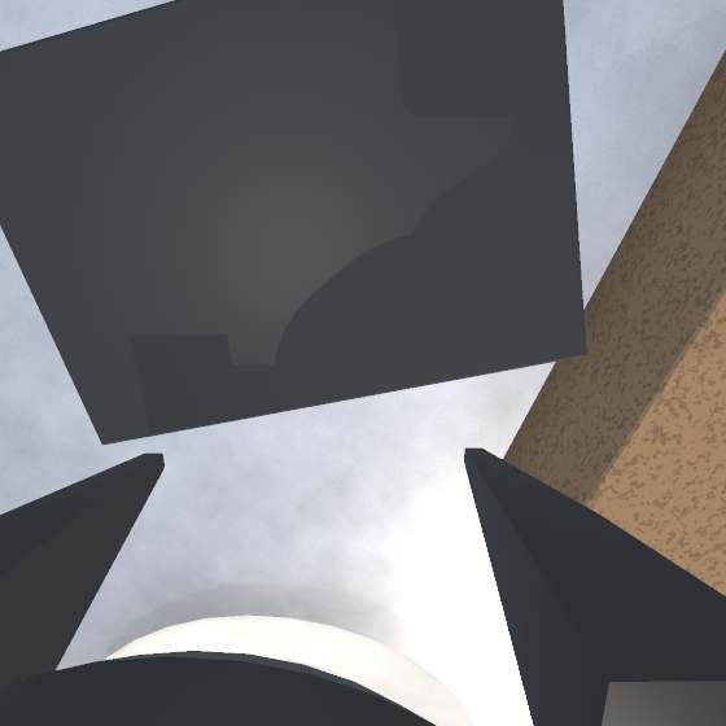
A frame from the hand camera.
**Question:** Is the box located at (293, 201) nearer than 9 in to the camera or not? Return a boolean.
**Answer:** true

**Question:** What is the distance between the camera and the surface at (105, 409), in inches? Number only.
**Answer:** 5.8

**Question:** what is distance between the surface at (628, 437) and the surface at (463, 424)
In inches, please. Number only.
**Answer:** 3.5

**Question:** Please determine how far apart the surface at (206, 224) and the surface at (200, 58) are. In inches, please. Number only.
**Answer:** 1.5

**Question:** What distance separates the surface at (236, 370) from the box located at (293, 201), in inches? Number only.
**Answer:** 2.0

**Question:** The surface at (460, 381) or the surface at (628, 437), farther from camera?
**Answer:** surface at (460, 381)

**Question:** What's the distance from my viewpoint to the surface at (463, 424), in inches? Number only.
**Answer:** 9.5

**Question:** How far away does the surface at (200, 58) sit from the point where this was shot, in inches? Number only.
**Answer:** 4.5

